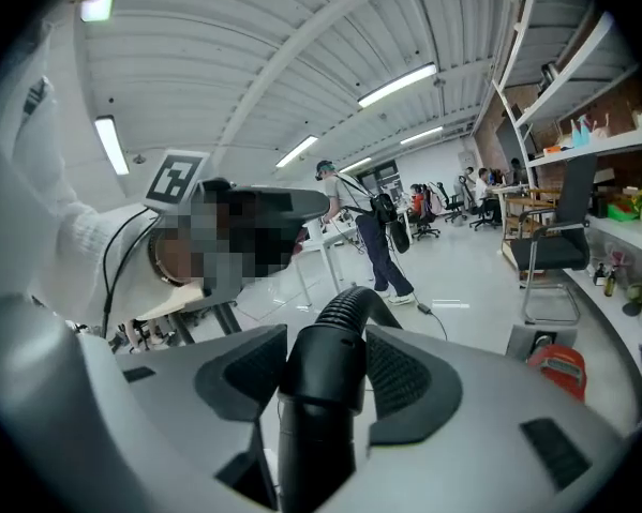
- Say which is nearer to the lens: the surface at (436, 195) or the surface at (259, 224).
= surface at (259, 224)
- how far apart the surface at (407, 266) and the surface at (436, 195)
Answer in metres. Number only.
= 1.87
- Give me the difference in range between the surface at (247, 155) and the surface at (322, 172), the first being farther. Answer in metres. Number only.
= 1.49
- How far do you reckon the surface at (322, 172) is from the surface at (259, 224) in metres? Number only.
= 1.72
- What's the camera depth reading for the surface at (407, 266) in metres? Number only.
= 2.17
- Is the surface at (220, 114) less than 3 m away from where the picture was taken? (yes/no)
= Yes
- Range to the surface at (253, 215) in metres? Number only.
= 0.13
